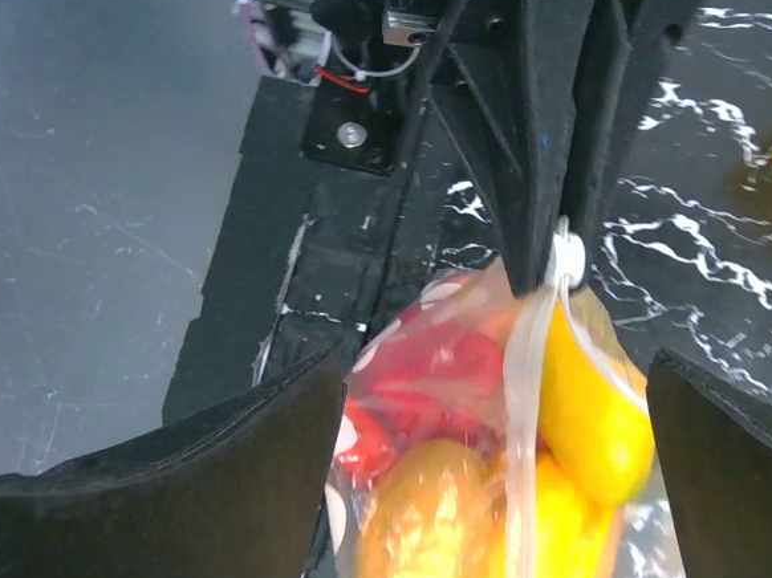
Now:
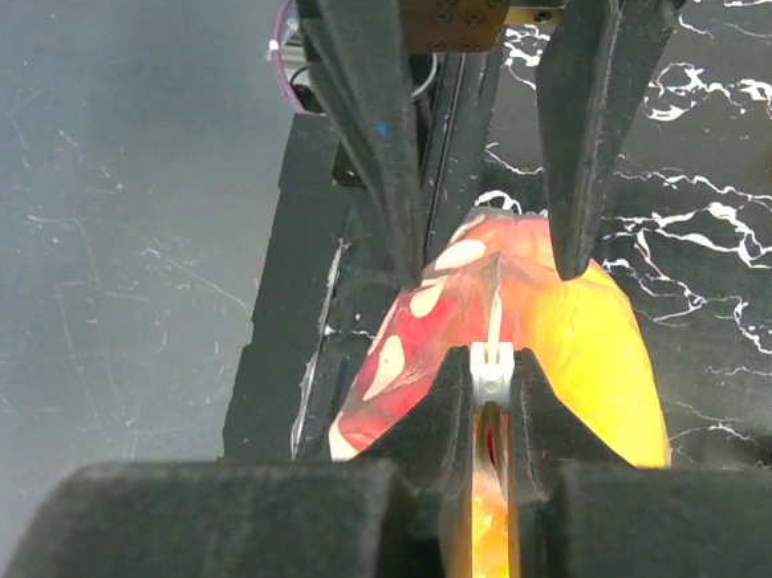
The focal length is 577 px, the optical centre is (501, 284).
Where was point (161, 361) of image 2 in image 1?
[93, 329]
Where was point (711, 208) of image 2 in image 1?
[676, 220]
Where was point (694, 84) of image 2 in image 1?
[669, 97]
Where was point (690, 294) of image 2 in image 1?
[650, 301]
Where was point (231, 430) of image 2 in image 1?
[172, 408]
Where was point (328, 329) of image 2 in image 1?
[286, 308]
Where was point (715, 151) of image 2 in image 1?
[683, 165]
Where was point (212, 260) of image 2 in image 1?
[159, 224]
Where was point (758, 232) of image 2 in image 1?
[716, 247]
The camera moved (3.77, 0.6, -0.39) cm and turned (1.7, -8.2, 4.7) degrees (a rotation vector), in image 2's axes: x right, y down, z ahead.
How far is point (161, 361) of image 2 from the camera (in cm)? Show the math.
Match in image 1: (93, 329)
Lens distortion: small
Without the rotation = (93, 329) rotated by (-1.7, 8.2, -4.7) degrees = (210, 369)
Shift in x = 210 - 161 = 49 px
Pixels from centre = 210 - 501 = -291 px
Depth = (focal length × move right - pixels from centre × move ahead) / shift = (577 × 3.77 - (-291) × (-0.39)) / 49 = (2175.29 - 113.49) / 49 = 2061.8 / 49 = 42.1 cm
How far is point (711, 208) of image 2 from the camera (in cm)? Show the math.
Match in image 1: (676, 220)
Lens distortion: small
Without the rotation = (676, 220) rotated by (-1.7, 8.2, -4.7) degrees = (764, 216)
Shift in x = 764 - 711 = 53 px
Pixels from centre = 764 - 501 = 263 px
Depth = (focal length × move right - pixels from centre × move ahead) / shift = (577 × 3.77 - 263 × (-0.39)) / 53 = (2175.29 - (-102.57)) / 53 = 2277.86 / 53 = 43.0 cm
